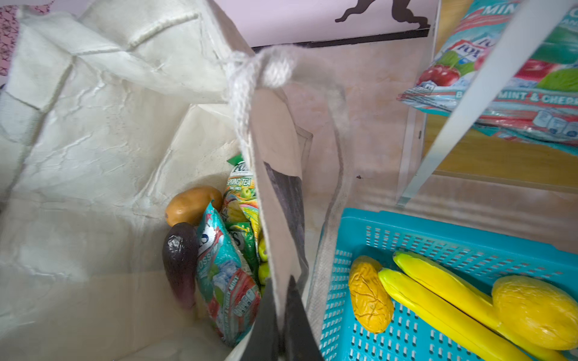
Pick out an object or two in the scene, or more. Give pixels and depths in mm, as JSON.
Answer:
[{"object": "dark purple fruit", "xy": [180, 259], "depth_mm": 273}, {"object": "teal packet", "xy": [219, 268], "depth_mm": 259}, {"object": "brown round fruit", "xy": [192, 205], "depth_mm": 298}]

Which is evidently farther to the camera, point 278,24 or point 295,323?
point 278,24

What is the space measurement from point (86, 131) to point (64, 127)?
0.051 feet

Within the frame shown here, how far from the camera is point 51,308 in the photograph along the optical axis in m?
0.20

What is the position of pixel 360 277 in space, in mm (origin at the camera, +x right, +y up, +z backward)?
(107, -133, -270)

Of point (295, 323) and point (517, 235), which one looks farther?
point (517, 235)

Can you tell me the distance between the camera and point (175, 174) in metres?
0.30

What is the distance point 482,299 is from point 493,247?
0.291ft

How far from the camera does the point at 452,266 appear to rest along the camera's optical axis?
258mm

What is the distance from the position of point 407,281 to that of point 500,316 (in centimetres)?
8.5

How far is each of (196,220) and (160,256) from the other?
0.07m

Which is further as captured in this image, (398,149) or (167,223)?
(398,149)

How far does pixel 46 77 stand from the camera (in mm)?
149

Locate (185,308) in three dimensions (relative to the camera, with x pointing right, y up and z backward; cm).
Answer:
(-13.5, -18.3, -28.9)

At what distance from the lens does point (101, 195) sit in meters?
0.25

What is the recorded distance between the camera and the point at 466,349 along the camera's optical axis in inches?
8.95

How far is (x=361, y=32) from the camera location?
1.550 ft

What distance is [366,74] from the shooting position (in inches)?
16.71
